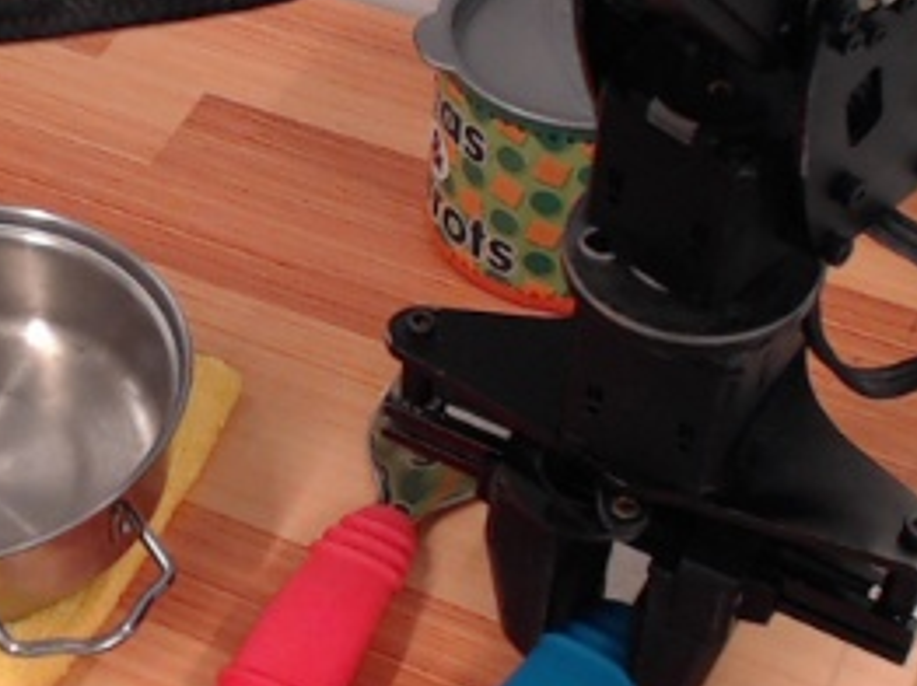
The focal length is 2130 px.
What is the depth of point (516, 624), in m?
0.40
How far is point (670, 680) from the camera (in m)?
0.39
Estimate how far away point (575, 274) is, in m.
0.33
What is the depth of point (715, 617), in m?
0.37
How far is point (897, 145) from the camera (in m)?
0.31
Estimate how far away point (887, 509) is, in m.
0.35
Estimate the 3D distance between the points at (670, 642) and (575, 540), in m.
0.03
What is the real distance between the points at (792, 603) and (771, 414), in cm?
3.3
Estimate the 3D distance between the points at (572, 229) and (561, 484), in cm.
6.3
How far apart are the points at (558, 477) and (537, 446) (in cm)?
0.7
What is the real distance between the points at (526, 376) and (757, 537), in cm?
4.8
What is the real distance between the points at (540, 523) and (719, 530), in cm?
3.1
